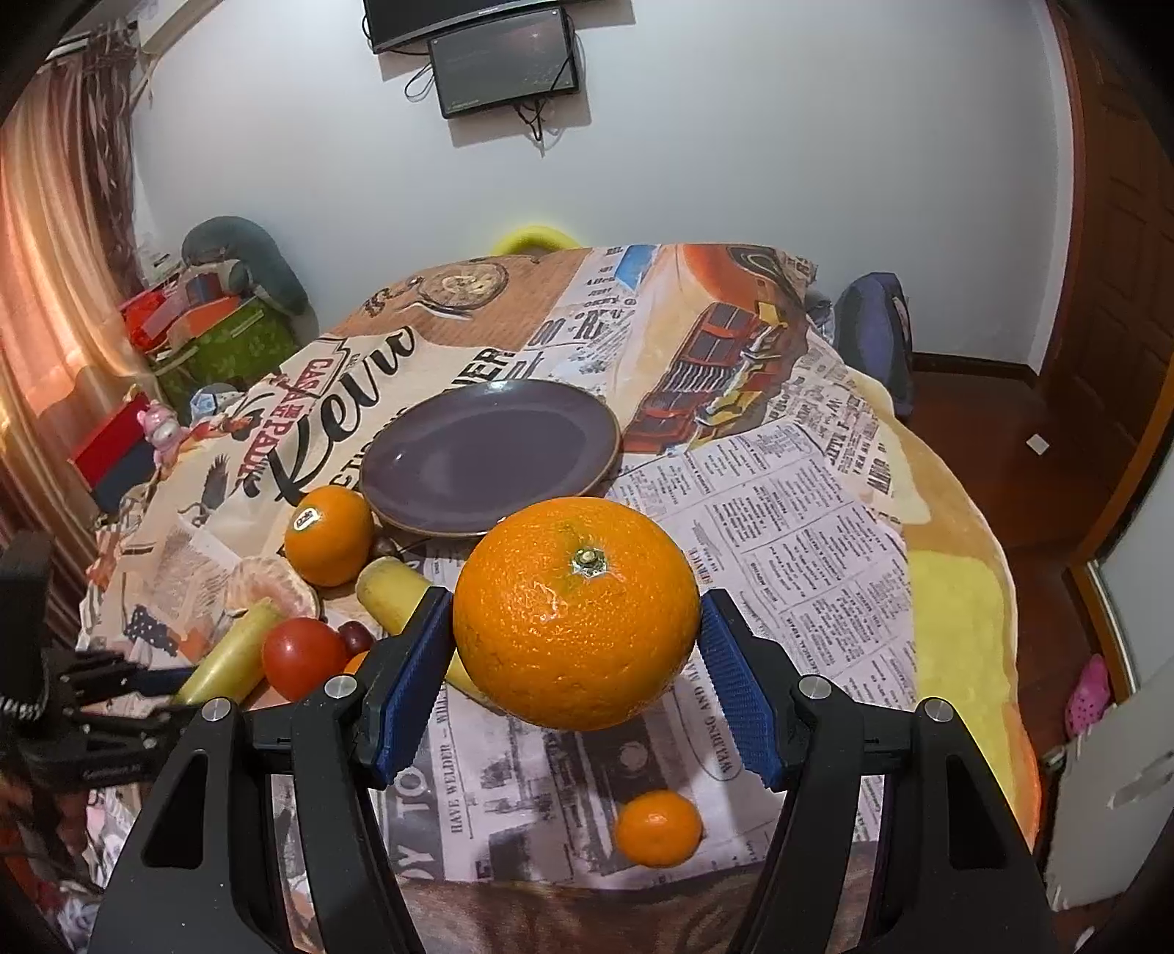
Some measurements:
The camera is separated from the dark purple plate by 345 mm.
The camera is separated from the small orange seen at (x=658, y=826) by 132 mm.
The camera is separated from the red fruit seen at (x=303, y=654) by 183 mm.
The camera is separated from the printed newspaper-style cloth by 287 mm.
